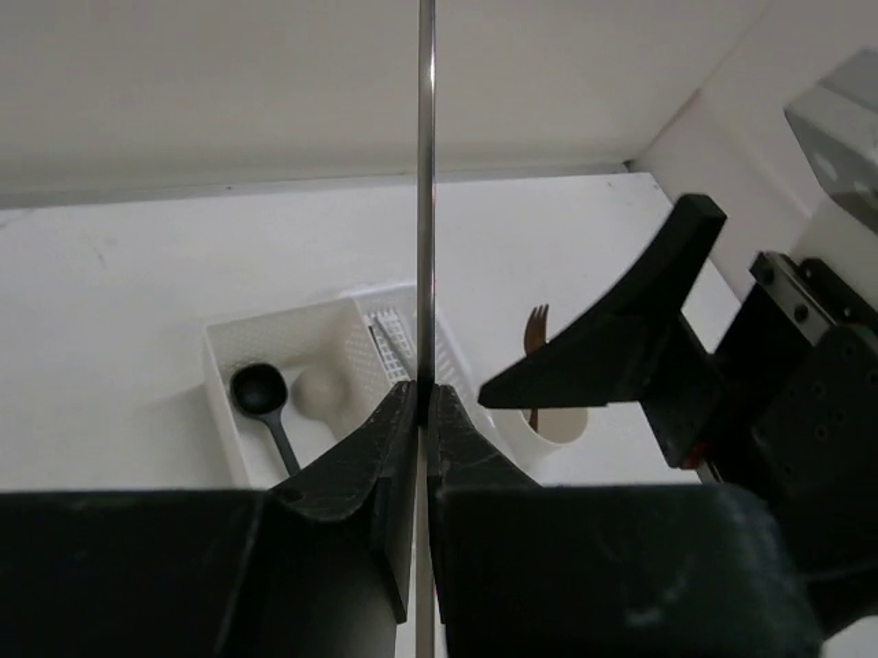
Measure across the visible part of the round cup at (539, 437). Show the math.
True span ≈ 6.8 cm
Edges: (504, 439), (580, 436)
Span in the image = √((580 - 504)² + (439 - 436)²) = 76 px
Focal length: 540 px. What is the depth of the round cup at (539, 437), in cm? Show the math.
Distance = focal length × true span / span in the image = 540 × 6.8 / 76 = 48.3 cm
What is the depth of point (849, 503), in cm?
12.9
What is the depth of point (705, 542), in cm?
3.1
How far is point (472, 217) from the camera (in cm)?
68.6
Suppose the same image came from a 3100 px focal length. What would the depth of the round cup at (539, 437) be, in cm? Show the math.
Distance = focal length × true span / span in the image = 3100 × 6.8 / 76 = 277.4 cm
